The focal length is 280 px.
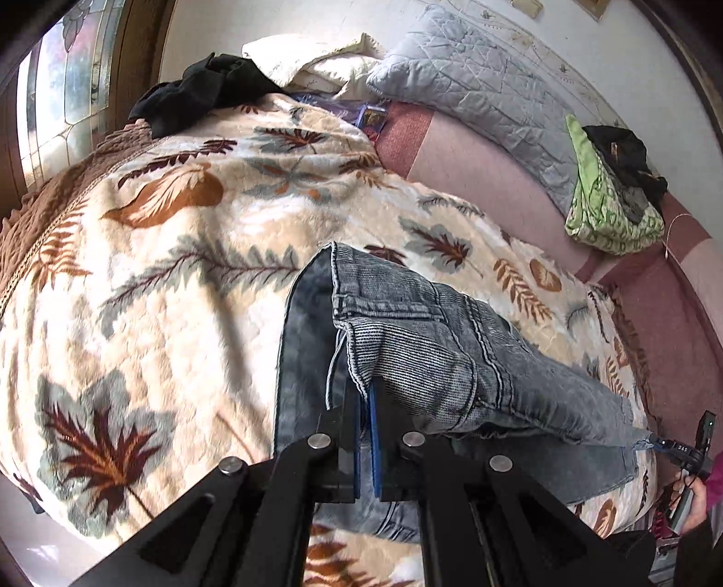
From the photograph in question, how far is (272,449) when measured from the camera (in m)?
0.161

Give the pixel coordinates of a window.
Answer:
(62,89)

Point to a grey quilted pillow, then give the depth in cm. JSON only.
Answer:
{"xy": [490, 89], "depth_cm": 46.9}

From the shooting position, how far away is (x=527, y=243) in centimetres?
68.1

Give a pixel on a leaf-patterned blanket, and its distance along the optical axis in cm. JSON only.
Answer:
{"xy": [168, 254], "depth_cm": 22.2}

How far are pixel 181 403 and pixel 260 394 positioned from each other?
0.061m

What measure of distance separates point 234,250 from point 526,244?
27.74 inches

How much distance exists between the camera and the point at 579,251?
0.667 metres

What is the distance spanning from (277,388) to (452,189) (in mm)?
606

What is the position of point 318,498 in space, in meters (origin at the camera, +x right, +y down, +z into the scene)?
(-0.012, 0.054, 0.060)

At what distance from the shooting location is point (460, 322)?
17.2 cm

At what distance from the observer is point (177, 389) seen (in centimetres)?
16.1

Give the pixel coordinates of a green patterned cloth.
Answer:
(605, 204)

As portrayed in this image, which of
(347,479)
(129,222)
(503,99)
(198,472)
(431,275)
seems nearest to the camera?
(347,479)

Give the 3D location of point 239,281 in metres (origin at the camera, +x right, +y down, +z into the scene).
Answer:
(-0.113, -0.012, 0.245)

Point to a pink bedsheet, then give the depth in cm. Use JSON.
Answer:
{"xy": [476, 167], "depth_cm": 58.9}

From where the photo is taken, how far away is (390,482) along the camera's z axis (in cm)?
6.1

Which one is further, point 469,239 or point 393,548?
point 469,239

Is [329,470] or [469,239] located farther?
[469,239]

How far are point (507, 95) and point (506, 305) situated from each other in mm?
507

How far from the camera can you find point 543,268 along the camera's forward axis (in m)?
0.597

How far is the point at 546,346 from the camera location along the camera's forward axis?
0.382 m

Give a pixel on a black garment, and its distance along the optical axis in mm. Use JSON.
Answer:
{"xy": [200, 93], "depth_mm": 386}
